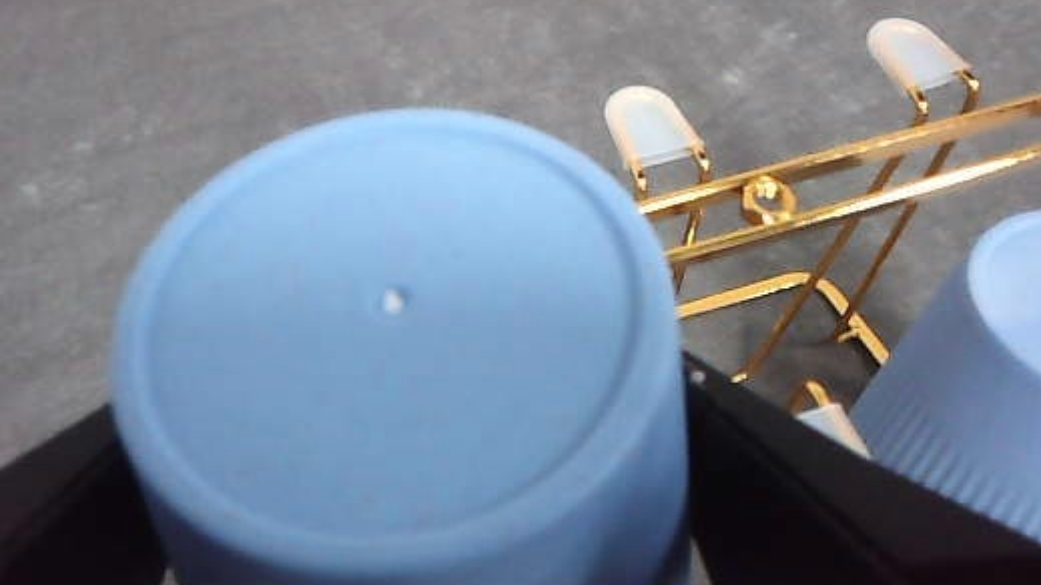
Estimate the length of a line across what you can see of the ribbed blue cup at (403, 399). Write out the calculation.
True span ≈ 5.4 cm
Endpoints: (116, 412), (681, 388)
Span in the image = √((681 − 116)² + (412 − 388)²) = 566 px
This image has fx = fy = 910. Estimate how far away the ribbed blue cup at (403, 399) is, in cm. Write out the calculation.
Depth = focal length × true span ÷ span in the image = 910 × 5.4 ÷ 566 = 8.7 cm
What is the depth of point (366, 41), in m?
0.48
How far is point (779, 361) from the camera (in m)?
0.36
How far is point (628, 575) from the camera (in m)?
0.09
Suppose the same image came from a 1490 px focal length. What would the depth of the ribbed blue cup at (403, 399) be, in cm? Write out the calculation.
Depth = focal length × true span ÷ span in the image = 1490 × 5.4 ÷ 566 = 14.2 cm
